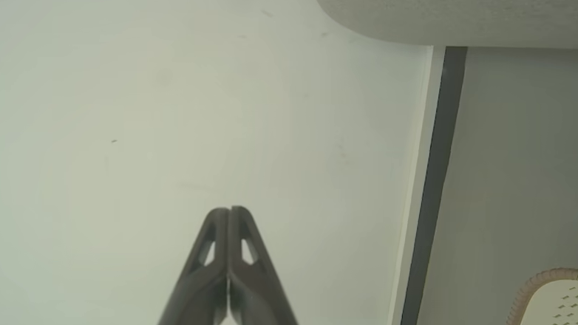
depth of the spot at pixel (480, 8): 25.4 centimetres.
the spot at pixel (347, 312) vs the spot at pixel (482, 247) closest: The spot at pixel (482, 247).
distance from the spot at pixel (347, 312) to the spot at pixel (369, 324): 6.9 centimetres.
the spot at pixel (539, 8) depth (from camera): 22.5 centimetres.
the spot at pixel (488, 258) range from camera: 61.2 centimetres.
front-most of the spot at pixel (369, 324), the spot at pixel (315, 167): The spot at pixel (315, 167).
